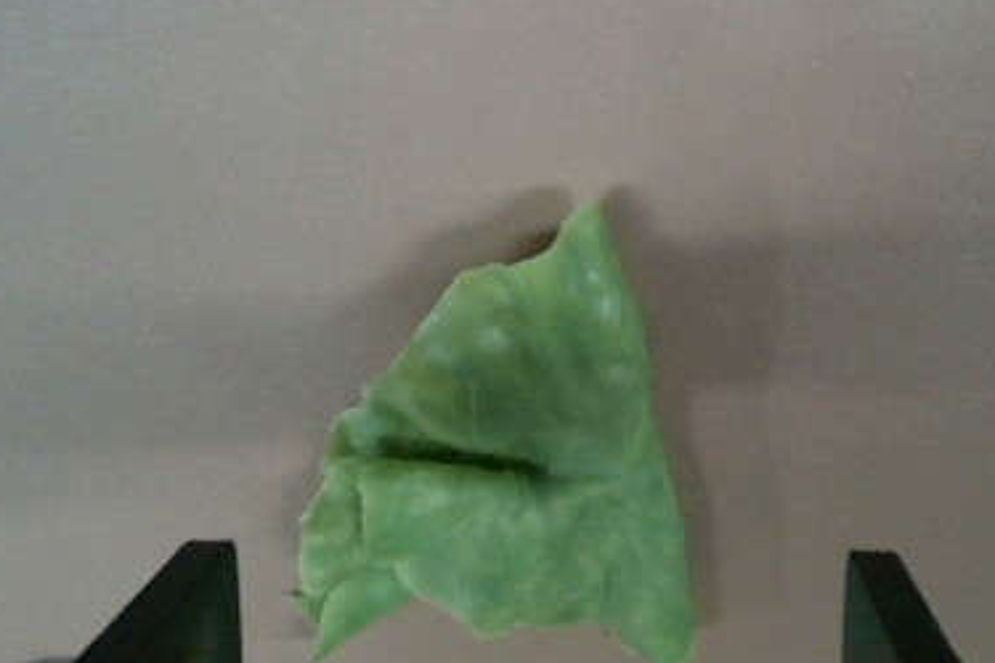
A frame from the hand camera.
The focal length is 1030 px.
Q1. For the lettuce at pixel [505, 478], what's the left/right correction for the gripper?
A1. 1.2 cm left

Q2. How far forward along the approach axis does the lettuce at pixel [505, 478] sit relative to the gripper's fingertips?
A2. 6.2 cm

